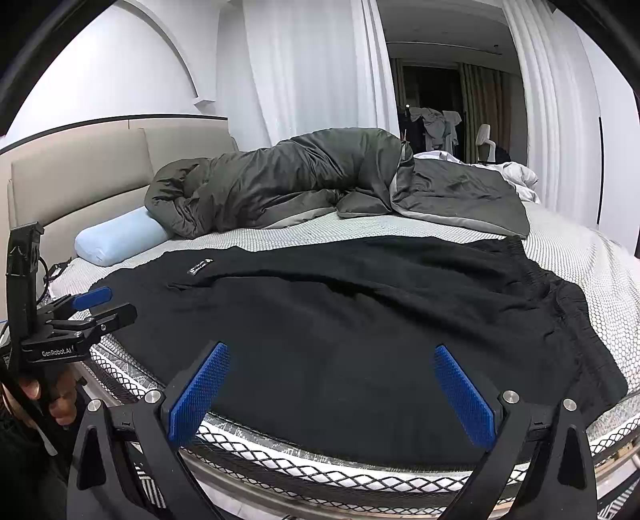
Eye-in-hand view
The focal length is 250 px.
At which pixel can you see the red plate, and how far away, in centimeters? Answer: Not in this picture
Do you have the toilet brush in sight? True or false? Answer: False
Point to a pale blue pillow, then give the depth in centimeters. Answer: column 119, row 236, 64 centimetres
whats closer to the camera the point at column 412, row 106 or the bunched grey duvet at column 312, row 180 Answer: The bunched grey duvet at column 312, row 180
